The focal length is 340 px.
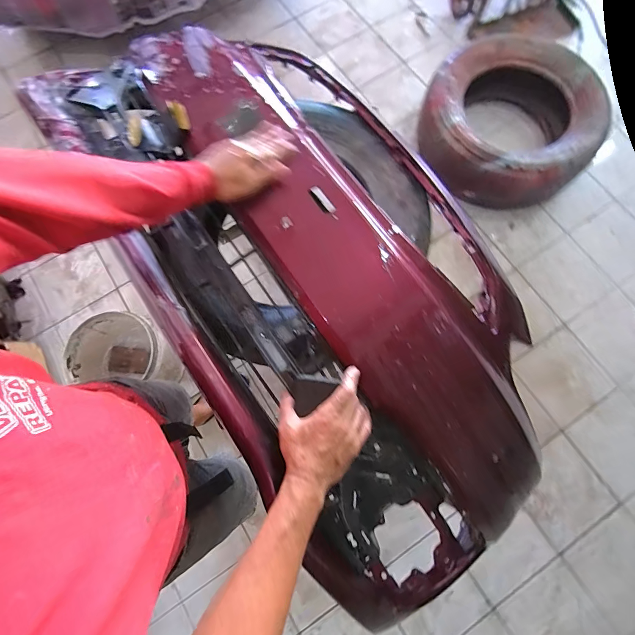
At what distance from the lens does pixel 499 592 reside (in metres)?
1.146

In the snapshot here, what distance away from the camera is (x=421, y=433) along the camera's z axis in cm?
50.7

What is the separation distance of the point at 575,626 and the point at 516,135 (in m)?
1.885

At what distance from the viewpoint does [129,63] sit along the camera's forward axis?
0.709m

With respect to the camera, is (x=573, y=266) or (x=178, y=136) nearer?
(x=178, y=136)

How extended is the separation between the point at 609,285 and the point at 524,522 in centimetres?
101.4

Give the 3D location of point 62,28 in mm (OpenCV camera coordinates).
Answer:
(-1138, -1292, 1526)

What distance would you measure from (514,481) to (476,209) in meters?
1.242

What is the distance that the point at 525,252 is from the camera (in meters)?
1.476

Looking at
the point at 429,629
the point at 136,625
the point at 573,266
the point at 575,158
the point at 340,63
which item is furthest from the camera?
the point at 340,63

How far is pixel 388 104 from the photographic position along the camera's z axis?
5.533 feet

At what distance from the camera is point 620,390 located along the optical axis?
4.332ft

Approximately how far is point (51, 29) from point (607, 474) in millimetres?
2938

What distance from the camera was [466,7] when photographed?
1726 mm

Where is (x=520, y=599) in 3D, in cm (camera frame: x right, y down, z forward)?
(67.0, 93.4, 113.0)

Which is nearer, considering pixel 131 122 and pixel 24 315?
pixel 131 122

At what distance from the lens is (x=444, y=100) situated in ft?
4.558

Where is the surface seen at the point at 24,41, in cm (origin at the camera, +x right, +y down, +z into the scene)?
(-143.9, -135.6, 167.8)

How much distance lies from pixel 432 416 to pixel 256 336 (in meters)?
0.288

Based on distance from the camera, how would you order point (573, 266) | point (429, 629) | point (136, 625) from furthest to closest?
point (573, 266) > point (429, 629) > point (136, 625)

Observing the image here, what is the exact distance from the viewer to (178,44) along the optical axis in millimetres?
683

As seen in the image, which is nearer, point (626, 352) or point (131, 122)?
point (131, 122)

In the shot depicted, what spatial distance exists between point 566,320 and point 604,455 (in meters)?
0.514
